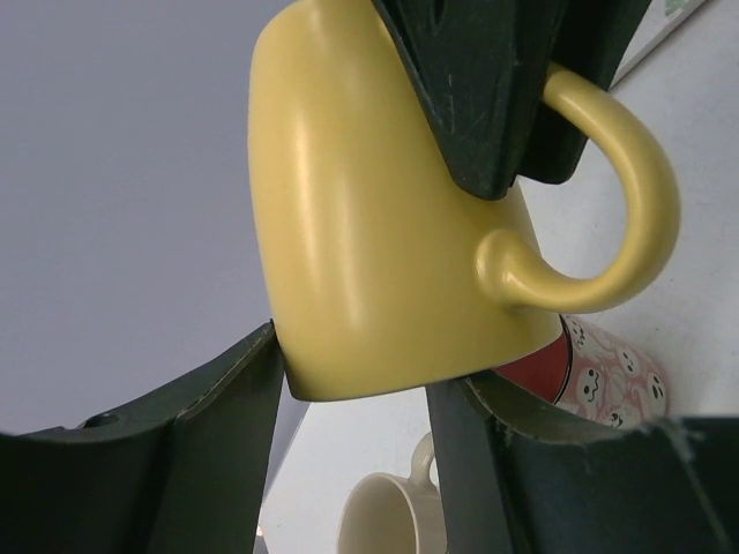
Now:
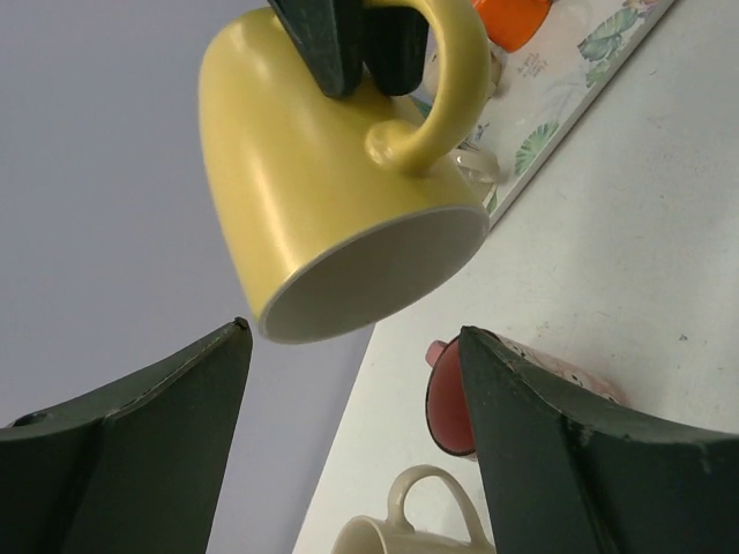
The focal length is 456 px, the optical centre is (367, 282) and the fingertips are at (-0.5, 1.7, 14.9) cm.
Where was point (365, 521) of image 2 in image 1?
[384, 478]
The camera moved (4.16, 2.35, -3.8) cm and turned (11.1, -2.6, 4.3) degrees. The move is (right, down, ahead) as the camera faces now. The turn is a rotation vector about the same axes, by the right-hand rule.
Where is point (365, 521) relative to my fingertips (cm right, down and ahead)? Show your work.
In image 1: (384, 478)
Lens distortion: small
Corrected for the turn = (384, 478) rotated by (-11.1, 2.6, -4.3) degrees = (428, 592)
Parallax in y = 592 - 521 = 71 px
Pixels from centre = 592 - 282 = 310 px
Depth = (focal length * move down - pixels from centre * move ahead) / parallax = (456 * 2.35 - 310 * (-3.8)) / 71 = (1071.6 - (-1178)) / 71 = 2249.6 / 71 = 31.7 cm
Right of the camera ~ -0.1 cm
Down from the camera ~ 16.8 cm
From the fingertips = (right, down, depth) - fingertips = (-0.1, 16.8, 31.7) - (-0.5, 1.7, 14.9) = (0.4, 15.1, 16.8) cm
If I closed now, would that point be between the fingertips? no
